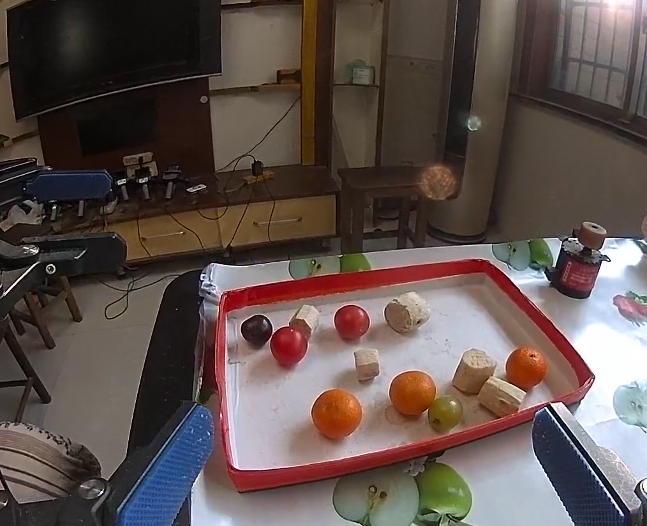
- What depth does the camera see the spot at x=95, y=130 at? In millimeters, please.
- It's roughly 1841 millimeters from the lens.
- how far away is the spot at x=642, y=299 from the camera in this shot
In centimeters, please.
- Roughly 40.2 centimeters.
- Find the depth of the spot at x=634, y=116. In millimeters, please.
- Its depth is about 1232 millimeters.
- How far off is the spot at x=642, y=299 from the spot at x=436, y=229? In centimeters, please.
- I'd say 182.1 centimeters.
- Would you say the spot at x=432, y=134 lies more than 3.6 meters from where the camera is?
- no
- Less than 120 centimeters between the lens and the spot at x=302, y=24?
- no
